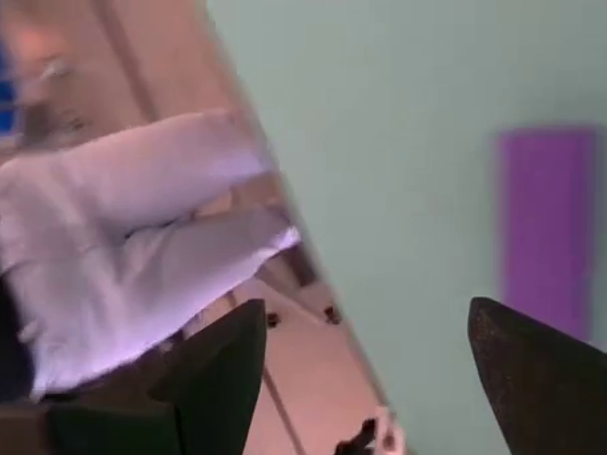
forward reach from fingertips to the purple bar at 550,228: 1 inch
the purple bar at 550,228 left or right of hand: right
